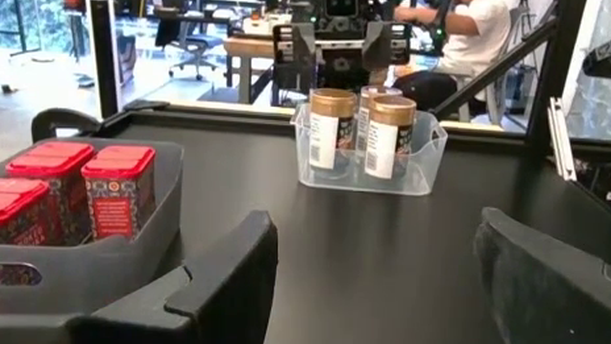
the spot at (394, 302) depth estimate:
32 centimetres
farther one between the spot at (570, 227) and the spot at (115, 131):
the spot at (115, 131)
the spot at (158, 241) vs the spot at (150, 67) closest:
the spot at (158, 241)
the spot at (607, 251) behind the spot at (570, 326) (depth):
32 centimetres
